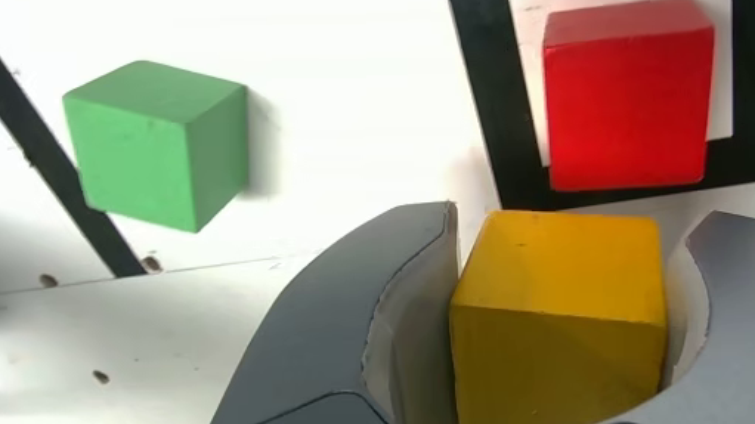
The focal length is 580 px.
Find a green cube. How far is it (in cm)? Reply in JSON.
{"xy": [157, 129], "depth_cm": 17.2}
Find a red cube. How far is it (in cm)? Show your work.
Pixel: (627, 68)
Edges: (547, 98), (709, 89)
Size in the image = sqrt((709 - 547)**2 + (98 - 89)**2) = 162 px
Actual size ~ 3.9 cm
Distance from the camera = focal length * actual size / size in the image = 580 * 3.9 / 162 = 14.0 cm
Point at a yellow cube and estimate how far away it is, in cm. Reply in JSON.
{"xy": [568, 334], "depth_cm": 10.5}
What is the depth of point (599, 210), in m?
0.21
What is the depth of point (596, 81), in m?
0.14
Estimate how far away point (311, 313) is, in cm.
9.0
